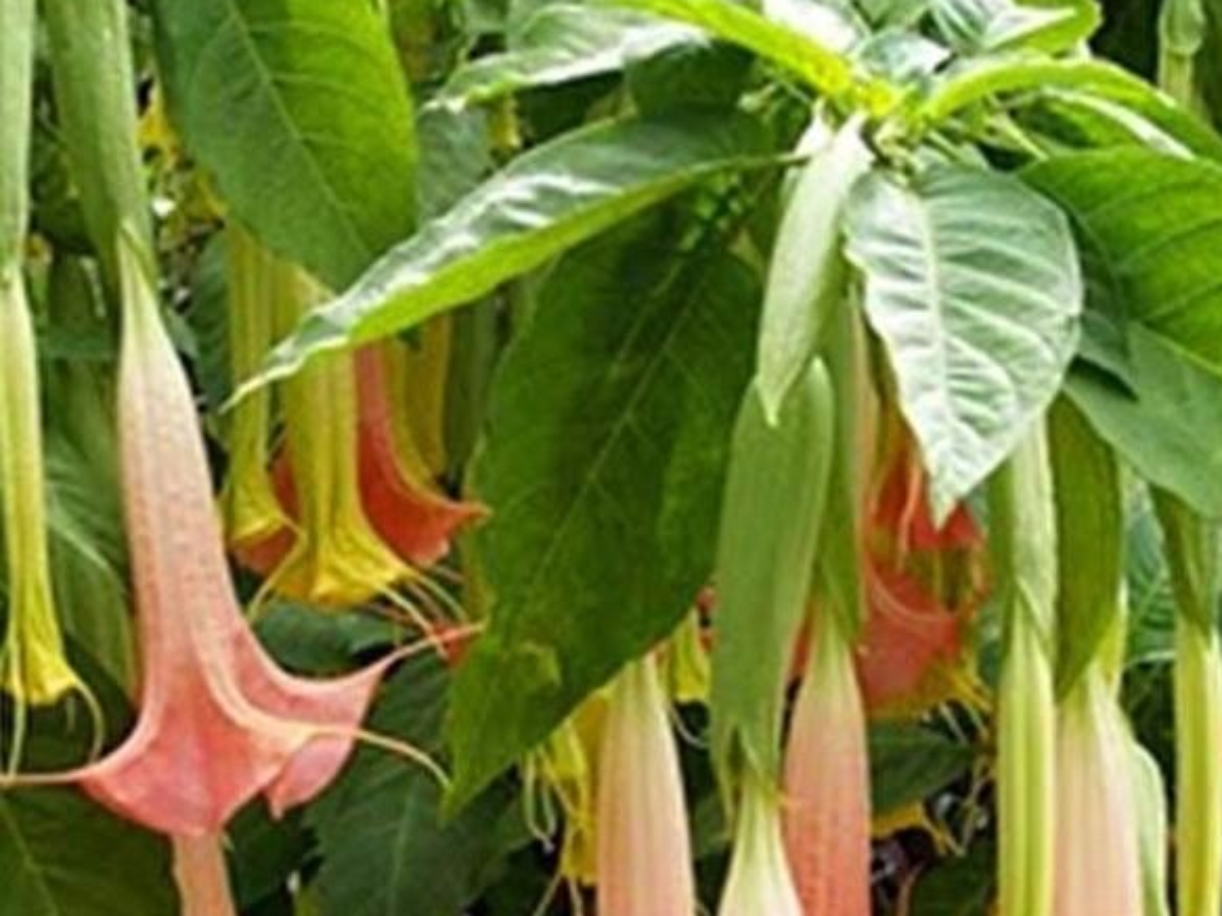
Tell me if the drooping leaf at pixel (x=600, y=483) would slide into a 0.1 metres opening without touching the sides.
yes

